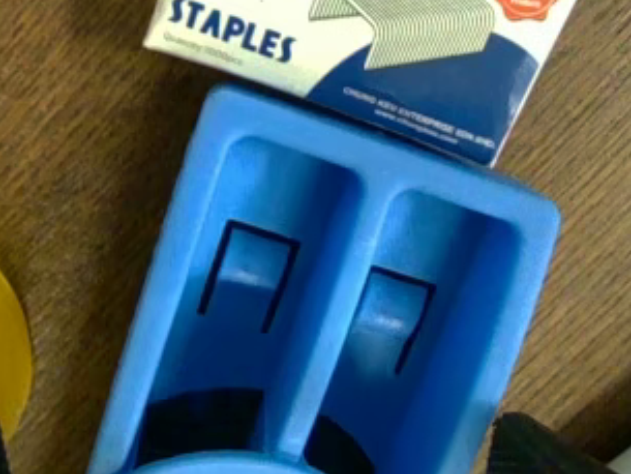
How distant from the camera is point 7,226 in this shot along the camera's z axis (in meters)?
0.11

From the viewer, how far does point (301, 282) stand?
0.328 ft

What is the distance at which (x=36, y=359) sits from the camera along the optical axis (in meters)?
0.11

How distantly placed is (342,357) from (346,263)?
19 mm

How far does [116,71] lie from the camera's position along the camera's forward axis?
10.1 cm

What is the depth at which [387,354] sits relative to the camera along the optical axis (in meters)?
0.10

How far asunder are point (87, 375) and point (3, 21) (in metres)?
0.06

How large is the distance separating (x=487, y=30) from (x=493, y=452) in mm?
58

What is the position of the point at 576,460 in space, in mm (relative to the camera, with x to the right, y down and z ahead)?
(30, 26, 81)

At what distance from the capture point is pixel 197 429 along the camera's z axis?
10.1cm

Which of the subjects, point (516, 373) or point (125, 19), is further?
point (516, 373)

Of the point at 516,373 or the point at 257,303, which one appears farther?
the point at 516,373

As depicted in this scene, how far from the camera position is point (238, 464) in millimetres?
92

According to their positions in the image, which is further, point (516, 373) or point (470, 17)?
point (516, 373)

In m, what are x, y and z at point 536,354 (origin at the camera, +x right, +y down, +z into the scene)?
(0.039, 0.021, 0.123)

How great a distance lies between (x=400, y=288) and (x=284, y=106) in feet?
0.11

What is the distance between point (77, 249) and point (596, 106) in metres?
0.09

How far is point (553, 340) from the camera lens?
12.3cm

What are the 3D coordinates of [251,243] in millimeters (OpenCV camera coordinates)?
(-10, 1, 98)

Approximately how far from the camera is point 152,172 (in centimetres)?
10.7
